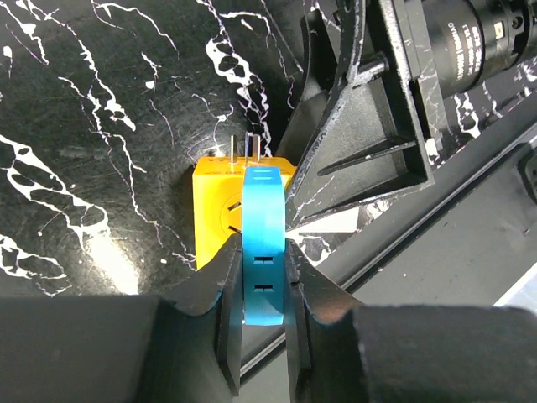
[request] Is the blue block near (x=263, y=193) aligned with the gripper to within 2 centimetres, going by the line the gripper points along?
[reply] No.
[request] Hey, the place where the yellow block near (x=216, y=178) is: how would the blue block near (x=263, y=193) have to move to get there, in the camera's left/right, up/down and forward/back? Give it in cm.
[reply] 2.7 centimetres to the left; 1.0 centimetres up; 5.4 centimetres forward.
